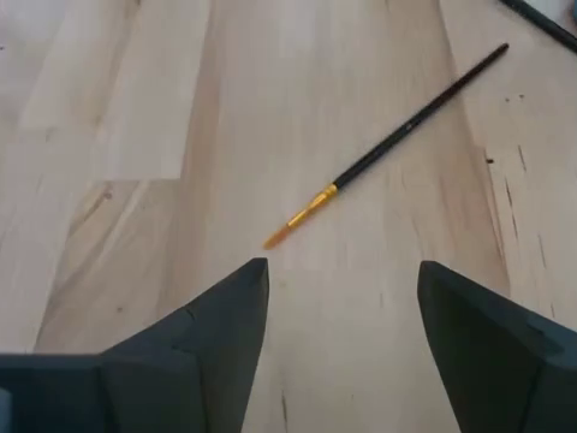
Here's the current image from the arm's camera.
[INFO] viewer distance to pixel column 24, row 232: 0.180 m
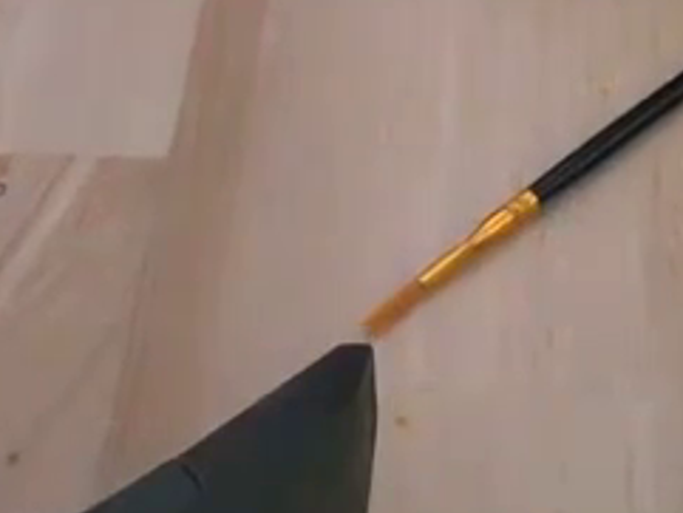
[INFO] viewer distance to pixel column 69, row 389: 0.168 m
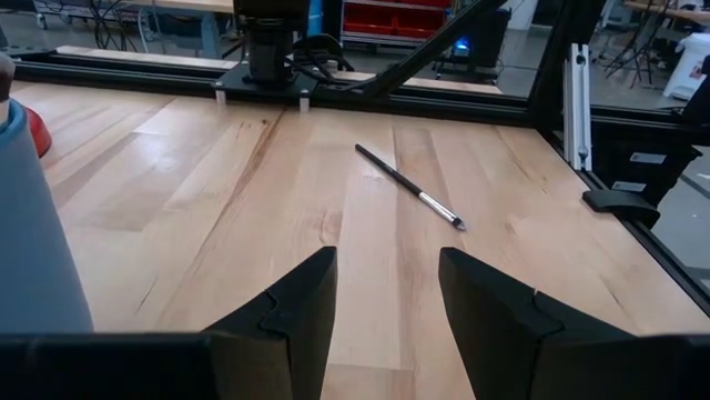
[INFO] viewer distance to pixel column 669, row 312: 0.230 m
